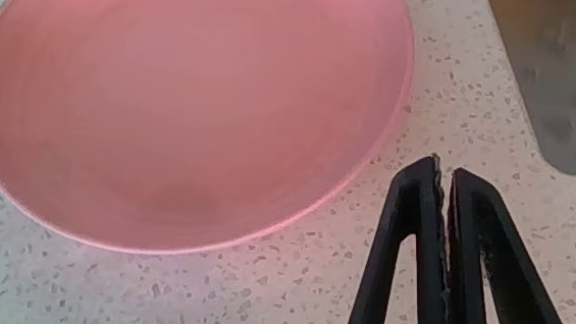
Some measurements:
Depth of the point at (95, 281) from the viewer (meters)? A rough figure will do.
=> 0.30 meters
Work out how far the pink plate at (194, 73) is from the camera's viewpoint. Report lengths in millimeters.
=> 356 millimeters
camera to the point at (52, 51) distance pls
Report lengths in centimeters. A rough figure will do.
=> 37 centimeters
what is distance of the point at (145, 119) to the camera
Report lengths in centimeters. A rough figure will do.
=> 34 centimeters
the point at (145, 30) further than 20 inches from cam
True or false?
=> False
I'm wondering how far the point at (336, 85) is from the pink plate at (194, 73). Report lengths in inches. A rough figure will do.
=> 3 inches
